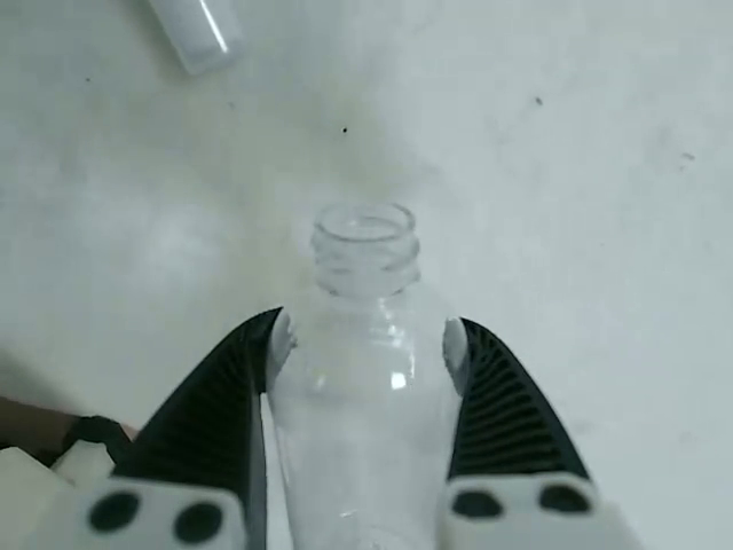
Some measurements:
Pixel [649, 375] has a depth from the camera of 18 centimetres.
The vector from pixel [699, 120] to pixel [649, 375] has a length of 8 centimetres.
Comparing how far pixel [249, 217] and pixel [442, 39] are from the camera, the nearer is pixel [442, 39].
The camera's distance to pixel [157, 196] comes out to 16 centimetres.
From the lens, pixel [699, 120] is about 14 centimetres away.
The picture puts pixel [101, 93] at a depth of 15 centimetres.
